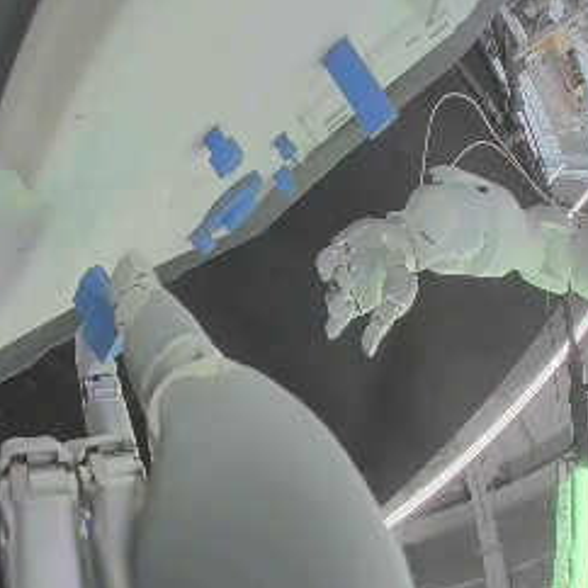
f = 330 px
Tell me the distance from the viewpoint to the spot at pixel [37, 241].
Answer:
~0.10 meters.
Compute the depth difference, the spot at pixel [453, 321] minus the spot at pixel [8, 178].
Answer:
~1.28 meters.
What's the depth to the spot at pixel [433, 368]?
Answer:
~1.34 meters.
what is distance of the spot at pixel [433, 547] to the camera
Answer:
~2.52 meters.
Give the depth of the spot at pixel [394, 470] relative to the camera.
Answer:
~1.32 meters.
